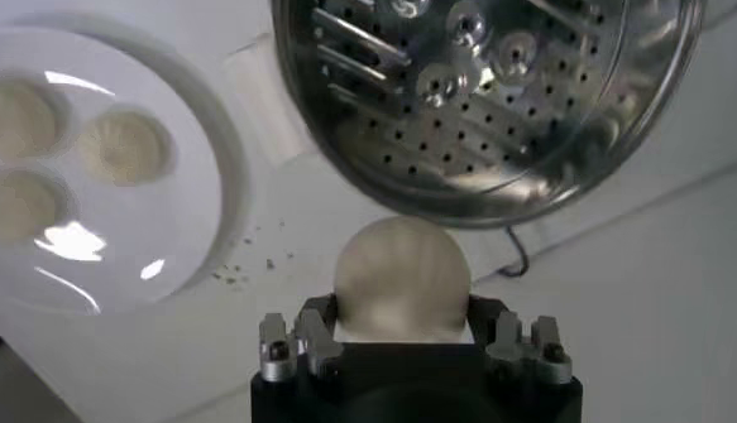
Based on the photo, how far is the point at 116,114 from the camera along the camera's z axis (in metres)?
0.450

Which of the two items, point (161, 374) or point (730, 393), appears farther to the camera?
point (730, 393)

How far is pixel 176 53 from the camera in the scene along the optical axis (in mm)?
452

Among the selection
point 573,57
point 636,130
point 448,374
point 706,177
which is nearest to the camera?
point 448,374

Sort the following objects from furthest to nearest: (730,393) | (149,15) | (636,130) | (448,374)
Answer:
(730,393)
(149,15)
(636,130)
(448,374)

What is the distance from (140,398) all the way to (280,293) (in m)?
0.252

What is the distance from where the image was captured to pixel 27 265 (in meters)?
0.503

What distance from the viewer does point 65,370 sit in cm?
56.8

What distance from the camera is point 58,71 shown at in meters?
0.433

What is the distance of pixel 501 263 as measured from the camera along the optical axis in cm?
58.4

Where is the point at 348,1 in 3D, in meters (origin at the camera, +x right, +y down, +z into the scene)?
(-0.016, -0.163, 0.324)

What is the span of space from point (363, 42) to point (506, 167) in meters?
0.168

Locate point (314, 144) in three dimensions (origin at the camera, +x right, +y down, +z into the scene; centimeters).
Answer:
(-3.6, -4.5, 28.2)

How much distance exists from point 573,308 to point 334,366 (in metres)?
0.578

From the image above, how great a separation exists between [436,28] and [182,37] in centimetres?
27.7

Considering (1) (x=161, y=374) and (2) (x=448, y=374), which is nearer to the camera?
(2) (x=448, y=374)

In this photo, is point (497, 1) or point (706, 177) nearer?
point (497, 1)

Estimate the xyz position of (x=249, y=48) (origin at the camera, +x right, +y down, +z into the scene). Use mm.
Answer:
(-79, -109, 281)

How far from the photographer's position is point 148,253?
1.676 feet

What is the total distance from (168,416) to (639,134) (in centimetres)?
67.1

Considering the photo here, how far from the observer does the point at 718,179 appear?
1.899 ft

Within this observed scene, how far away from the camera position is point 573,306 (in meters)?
0.621

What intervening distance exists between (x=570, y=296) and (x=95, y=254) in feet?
2.104
